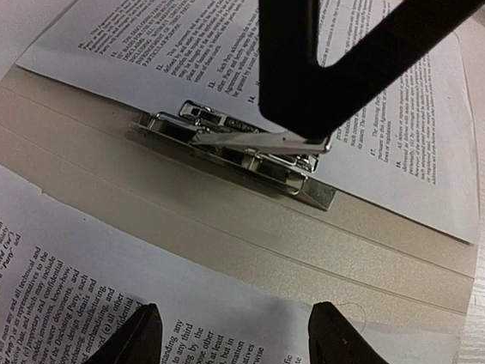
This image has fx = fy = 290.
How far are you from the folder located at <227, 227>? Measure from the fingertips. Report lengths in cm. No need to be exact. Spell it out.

Four centimetres

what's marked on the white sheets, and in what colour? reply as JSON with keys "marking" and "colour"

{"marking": "printed text", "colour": "black"}

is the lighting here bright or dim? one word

Dim

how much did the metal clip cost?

Can't tell the clip's price from a photo.

